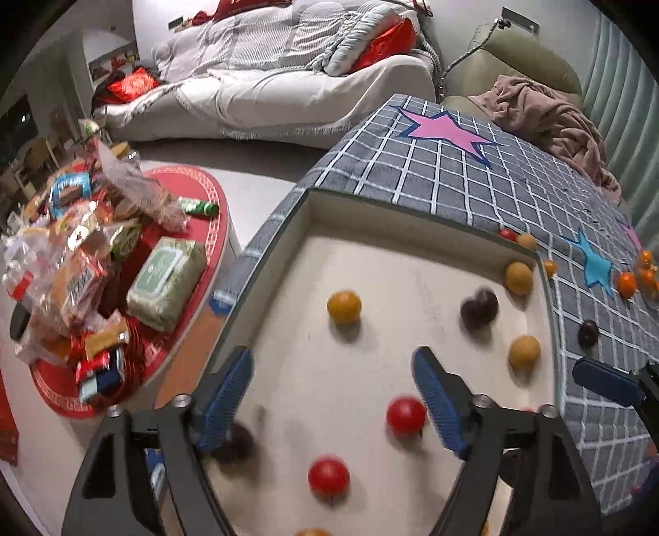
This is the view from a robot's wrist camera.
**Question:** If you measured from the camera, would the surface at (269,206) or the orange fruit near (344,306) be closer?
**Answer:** Comparing the surface at (269,206) and the orange fruit near (344,306), the smaller distance from the camera belongs to the orange fruit near (344,306).

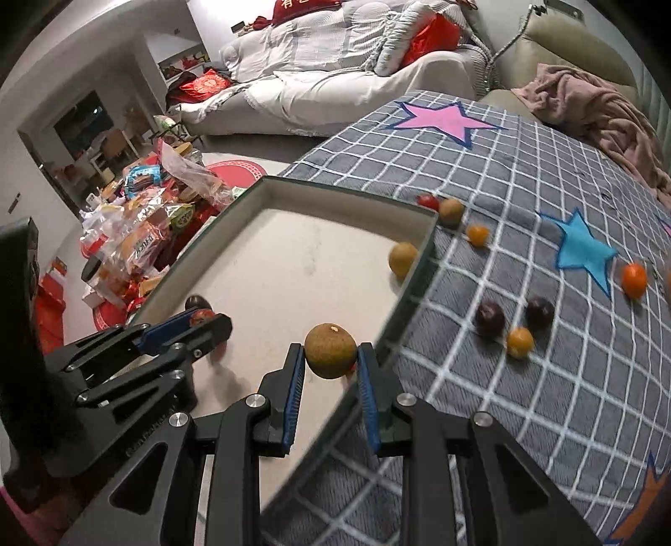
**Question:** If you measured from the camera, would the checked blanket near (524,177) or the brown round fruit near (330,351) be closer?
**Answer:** Comparing the checked blanket near (524,177) and the brown round fruit near (330,351), the smaller distance from the camera belongs to the brown round fruit.

